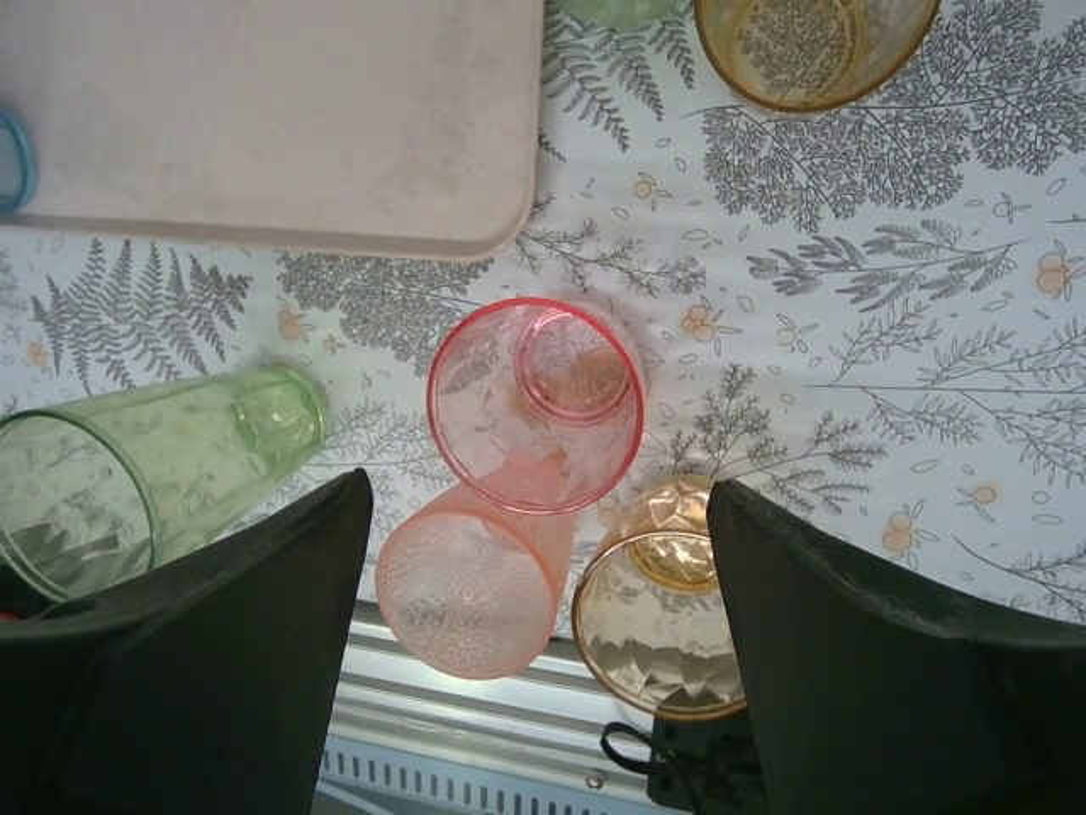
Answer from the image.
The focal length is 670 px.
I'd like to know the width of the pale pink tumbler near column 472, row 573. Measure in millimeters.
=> 75
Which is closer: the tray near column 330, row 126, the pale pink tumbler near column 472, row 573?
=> pale pink tumbler
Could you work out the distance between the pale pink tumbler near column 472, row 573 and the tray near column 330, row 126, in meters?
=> 0.227
